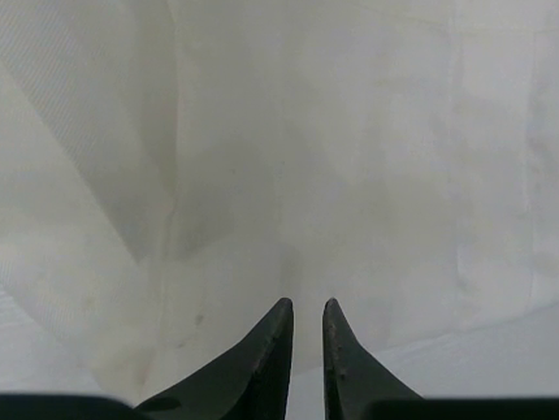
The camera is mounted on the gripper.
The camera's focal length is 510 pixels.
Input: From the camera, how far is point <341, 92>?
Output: 21.0 cm
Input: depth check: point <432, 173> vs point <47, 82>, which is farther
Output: point <432, 173>
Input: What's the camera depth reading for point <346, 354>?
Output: 9.9 cm
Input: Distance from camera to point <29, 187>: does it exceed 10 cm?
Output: yes
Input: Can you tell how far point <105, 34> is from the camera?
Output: 18.1 cm
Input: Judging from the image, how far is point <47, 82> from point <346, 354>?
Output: 13.9 cm
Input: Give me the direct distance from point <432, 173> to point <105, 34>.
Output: 14.3 cm
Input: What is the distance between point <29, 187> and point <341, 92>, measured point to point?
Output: 12.1 cm
